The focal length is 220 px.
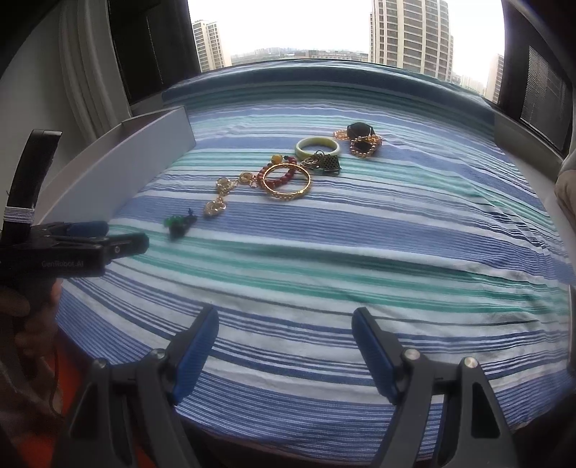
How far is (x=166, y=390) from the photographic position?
0.06 metres

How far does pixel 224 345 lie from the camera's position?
0.16m

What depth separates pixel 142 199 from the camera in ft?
1.00

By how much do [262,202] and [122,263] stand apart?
20.0 centimetres

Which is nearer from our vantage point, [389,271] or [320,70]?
[389,271]

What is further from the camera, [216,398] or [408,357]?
[216,398]

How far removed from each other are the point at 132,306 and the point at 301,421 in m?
0.20

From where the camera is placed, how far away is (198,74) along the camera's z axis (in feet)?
2.19

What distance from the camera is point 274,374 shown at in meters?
0.14

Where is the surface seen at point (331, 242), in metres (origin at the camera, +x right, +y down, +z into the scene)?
(0.045, 0.000, 0.222)

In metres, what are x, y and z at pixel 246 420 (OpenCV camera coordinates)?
(-0.029, 0.129, 0.121)

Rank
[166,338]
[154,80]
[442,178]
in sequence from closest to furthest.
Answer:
[166,338], [442,178], [154,80]

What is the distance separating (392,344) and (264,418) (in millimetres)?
112

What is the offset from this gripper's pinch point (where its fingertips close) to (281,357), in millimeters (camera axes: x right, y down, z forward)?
(-5, 51, 24)

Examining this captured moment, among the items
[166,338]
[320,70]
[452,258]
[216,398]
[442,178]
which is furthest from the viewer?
[320,70]

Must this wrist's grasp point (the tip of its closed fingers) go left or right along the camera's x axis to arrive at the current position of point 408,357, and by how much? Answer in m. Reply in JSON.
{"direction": "right", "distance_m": 0.046}

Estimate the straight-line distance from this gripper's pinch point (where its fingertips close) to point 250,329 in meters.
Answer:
0.06

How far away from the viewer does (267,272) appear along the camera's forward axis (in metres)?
0.20

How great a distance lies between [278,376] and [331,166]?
0.870 ft

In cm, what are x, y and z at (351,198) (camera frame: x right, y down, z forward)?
(8.0, -5.4, 26.3)

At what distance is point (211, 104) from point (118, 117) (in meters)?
0.44

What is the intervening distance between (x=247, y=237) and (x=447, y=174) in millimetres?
341

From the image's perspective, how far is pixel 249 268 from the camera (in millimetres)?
208

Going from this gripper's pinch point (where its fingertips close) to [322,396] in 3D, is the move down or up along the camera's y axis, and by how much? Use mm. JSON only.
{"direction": "down", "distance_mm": 74}

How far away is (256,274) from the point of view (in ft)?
0.67

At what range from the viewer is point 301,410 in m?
0.12
